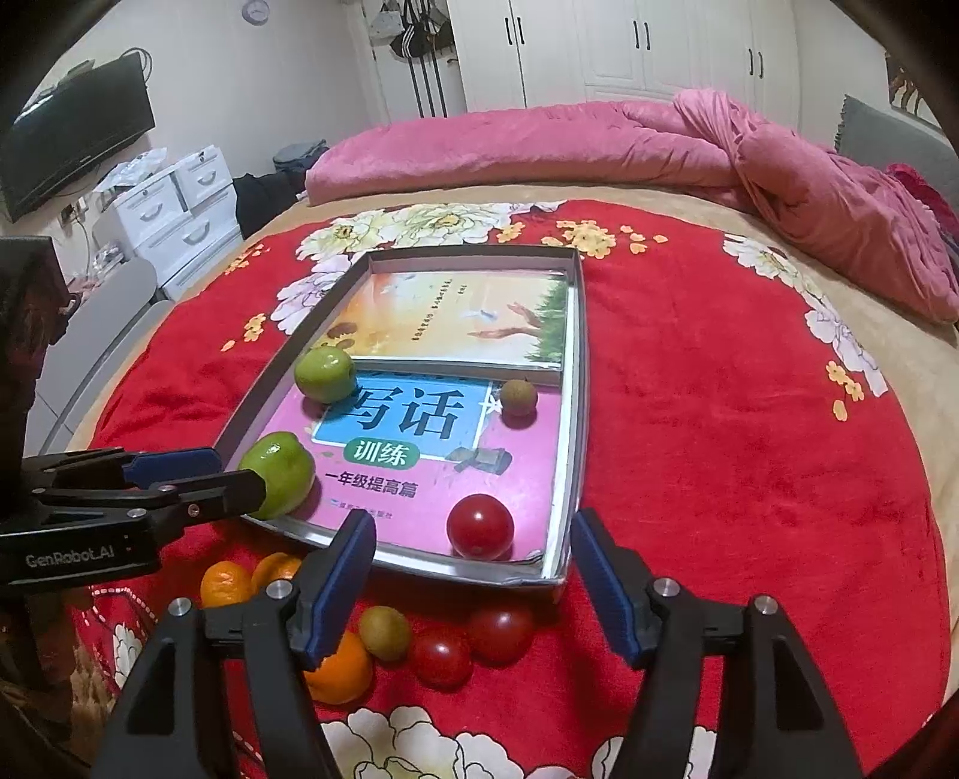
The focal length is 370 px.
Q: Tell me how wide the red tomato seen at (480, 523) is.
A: Measured across, the red tomato seen at (480, 523) comes to 3 centimeters.
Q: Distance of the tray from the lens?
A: Along the camera's viewing axis, the tray is 22 centimeters out.
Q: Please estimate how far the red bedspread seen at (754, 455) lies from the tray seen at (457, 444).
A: The 3D distance between the red bedspread seen at (754, 455) and the tray seen at (457, 444) comes to 19 centimeters.
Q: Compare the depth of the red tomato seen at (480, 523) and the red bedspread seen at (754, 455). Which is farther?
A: Comparing the red bedspread seen at (754, 455) and the red tomato seen at (480, 523), the more distant object is the red bedspread.
